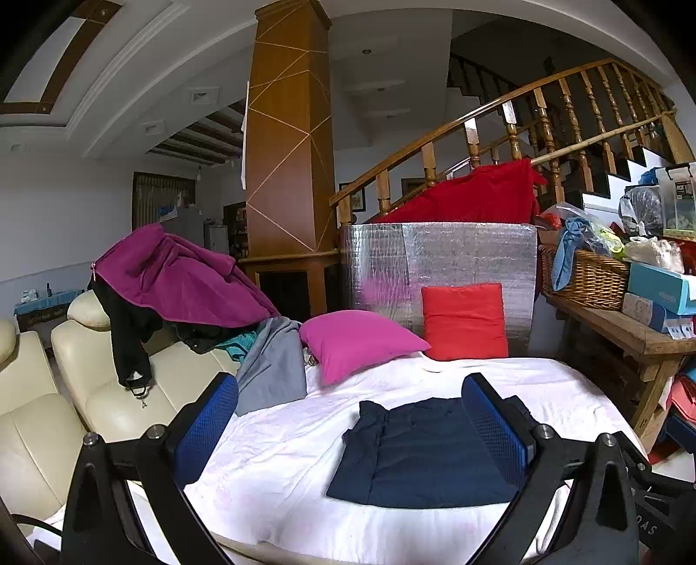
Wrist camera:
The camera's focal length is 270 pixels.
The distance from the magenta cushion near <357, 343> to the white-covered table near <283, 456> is 0.452 metres.
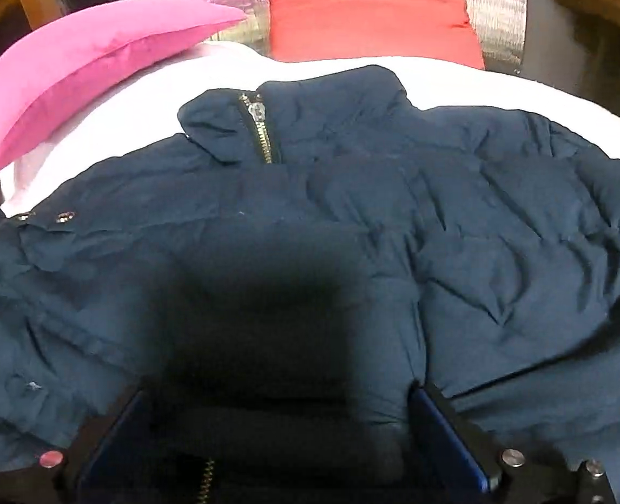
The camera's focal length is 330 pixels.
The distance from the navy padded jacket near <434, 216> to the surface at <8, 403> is 0.252 metres.
